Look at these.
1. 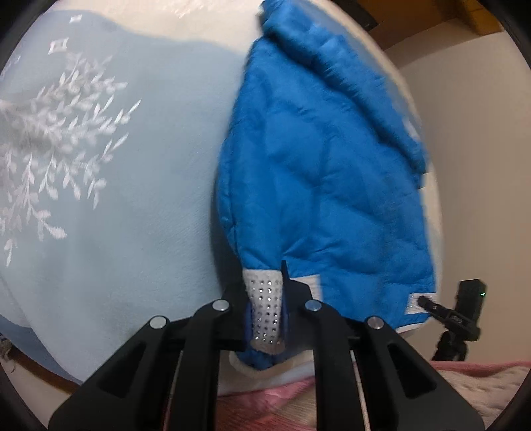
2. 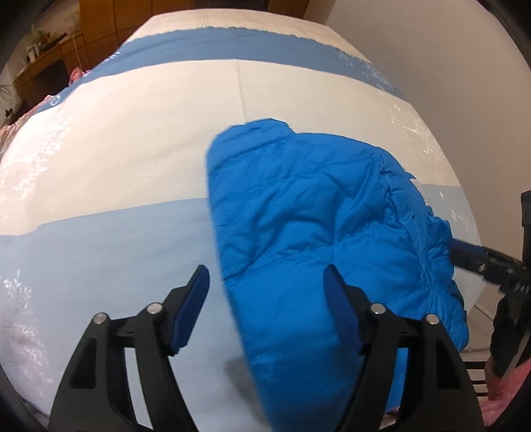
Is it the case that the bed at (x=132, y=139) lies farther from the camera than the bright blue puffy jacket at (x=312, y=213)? yes
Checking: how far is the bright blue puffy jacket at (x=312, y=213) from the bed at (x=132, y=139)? 24.8 cm
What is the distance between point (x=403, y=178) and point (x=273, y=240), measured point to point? 14.4 cm
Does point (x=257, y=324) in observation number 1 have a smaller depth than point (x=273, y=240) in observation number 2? yes
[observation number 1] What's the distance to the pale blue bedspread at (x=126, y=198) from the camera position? 11.7 cm
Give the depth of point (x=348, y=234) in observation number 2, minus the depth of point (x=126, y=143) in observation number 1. 3.7 cm
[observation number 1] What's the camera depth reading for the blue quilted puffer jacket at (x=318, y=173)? 17.7 cm
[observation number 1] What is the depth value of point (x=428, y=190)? 51.5 cm
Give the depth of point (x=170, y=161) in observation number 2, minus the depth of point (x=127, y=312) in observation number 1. 12.1 cm
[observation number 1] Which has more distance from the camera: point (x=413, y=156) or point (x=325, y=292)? point (x=413, y=156)
